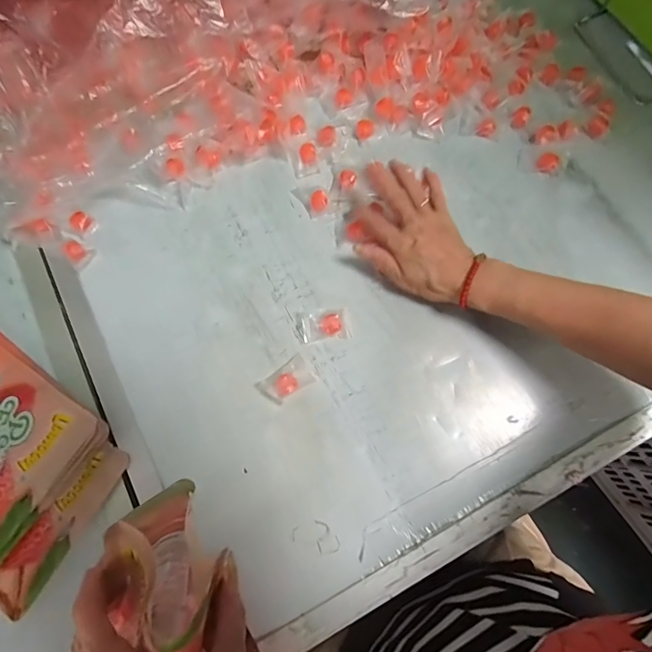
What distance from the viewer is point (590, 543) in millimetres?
965

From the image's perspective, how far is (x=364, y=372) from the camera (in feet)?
1.309

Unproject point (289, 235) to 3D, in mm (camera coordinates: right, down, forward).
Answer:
(-41, -101, 441)

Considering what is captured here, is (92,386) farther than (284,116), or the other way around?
(284,116)

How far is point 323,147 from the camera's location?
0.463 meters

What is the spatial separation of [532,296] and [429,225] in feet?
0.391

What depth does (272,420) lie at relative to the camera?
38.9cm

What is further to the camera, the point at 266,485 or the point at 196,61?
the point at 196,61

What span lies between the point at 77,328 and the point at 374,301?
0.317 metres

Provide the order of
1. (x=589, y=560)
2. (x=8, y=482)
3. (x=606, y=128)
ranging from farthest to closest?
(x=589, y=560) > (x=606, y=128) > (x=8, y=482)

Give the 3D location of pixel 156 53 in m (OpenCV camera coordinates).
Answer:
(-0.176, -0.283, 0.408)

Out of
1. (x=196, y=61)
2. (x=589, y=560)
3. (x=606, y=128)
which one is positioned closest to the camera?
(x=196, y=61)

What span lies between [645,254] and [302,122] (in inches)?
16.35

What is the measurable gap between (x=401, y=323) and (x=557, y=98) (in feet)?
1.174

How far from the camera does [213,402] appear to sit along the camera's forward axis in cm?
39.7

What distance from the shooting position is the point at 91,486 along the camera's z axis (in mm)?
376

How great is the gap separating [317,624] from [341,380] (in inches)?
8.41

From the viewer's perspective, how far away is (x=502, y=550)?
1.396 feet

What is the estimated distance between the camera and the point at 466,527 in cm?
36.1

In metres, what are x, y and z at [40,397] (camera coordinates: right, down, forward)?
(-0.275, 0.069, 0.380)

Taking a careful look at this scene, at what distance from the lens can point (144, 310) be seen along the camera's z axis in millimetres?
419

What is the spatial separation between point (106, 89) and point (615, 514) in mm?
1365

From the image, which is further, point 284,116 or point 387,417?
point 284,116
